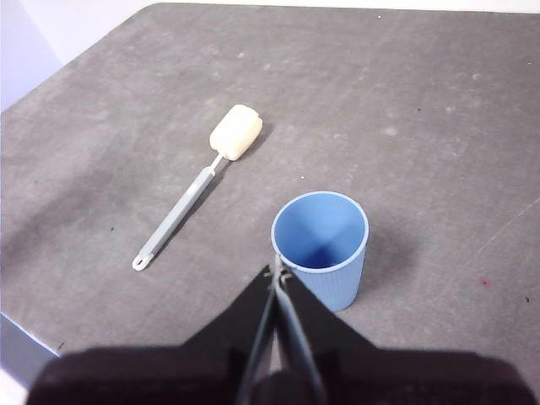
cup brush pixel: column 196, row 190
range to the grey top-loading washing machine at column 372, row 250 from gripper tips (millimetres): Not found
